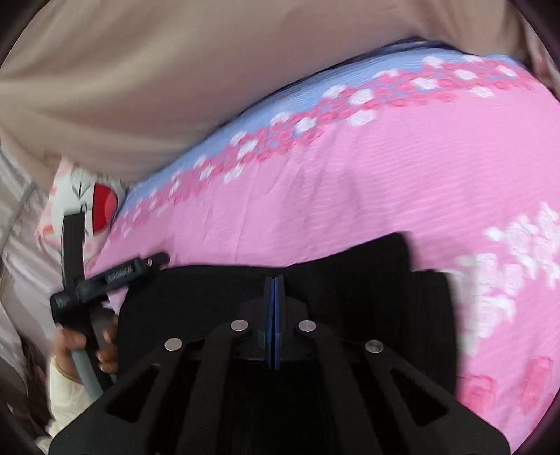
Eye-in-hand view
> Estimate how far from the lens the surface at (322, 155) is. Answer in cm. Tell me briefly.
The camera is separated from the surface at (322, 155) by 23.0 cm.
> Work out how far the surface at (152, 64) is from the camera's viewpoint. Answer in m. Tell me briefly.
The surface at (152, 64) is at a depth of 0.240 m.
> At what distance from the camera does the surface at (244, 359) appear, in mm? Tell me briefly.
The surface at (244, 359) has a depth from the camera of 65 mm.
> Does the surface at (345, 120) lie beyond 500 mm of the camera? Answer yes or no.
no
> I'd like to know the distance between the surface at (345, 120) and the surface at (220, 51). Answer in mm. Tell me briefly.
The distance from the surface at (345, 120) to the surface at (220, 51) is 225 mm.
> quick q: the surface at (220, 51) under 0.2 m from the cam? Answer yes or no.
no
